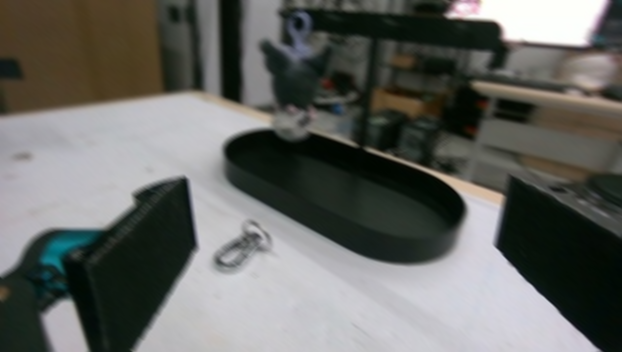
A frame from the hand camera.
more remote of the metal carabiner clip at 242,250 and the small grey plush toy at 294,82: The small grey plush toy
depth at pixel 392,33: 12.7 inches
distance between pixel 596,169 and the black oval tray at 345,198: 70.9 inches
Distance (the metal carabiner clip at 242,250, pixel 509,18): 65.5 inches
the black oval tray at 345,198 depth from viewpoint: 14.6 inches
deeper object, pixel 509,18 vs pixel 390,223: Pixel 509,18
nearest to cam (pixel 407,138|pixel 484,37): Pixel 484,37
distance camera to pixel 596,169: 61.0 inches
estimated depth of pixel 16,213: 11.5 inches
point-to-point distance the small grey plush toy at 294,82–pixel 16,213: 12.1 inches
